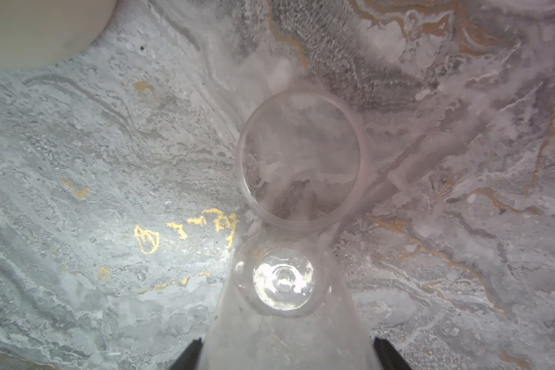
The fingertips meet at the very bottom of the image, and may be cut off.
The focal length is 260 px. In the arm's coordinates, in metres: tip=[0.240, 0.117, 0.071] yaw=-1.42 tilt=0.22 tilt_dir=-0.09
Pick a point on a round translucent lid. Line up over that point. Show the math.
Round translucent lid: at (299, 157)
Where the gripper would land: (282, 274)
Gap right in the picture ≈ 0.009 m
Gap up in the picture ≈ 0.062 m
Picture right, in the arm's axes = (cos(yaw), sin(yaw)) = (cos(-1.42), sin(-1.42)) = (0.150, -0.989)
Picture up, in the arm's axes = (-sin(yaw), cos(yaw)) = (0.989, 0.150)
Move = gap right · picture right + gap up · picture up = 0.009 · (0.150, -0.989) + 0.062 · (0.989, 0.150) = (0.063, 0.000) m
Goal = tip + move = (0.240, 0.117) + (0.063, 0.000) = (0.303, 0.117) m
Distance to move = √(0.063² + 0.000²) = 0.063 m
Lined up before moving (within 0.02 m)? 0.063 ≥ 0.02, so no
